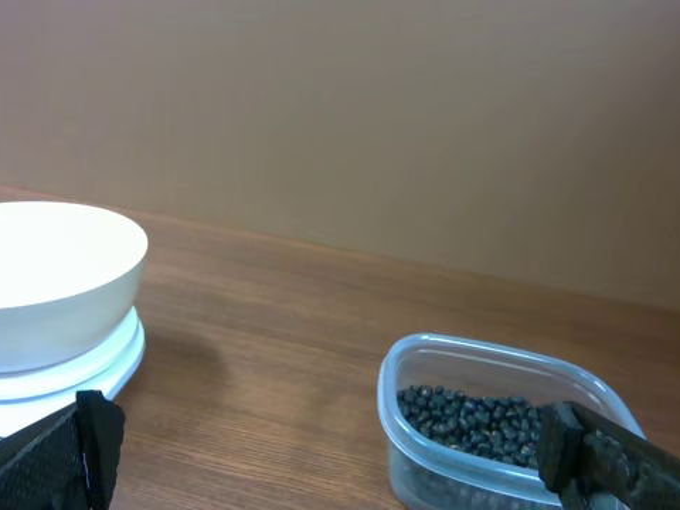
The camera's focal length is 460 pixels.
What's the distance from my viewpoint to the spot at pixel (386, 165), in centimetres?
Approximately 59.0 cm.

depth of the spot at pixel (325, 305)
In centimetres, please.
Approximately 50.0 cm.

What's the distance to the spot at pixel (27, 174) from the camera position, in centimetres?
Approximately 66.0 cm.

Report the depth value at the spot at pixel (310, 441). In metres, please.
Approximately 0.330 m.

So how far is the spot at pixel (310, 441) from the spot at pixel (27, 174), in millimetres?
Approximately 603 mm.

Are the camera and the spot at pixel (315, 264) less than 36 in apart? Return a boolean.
True

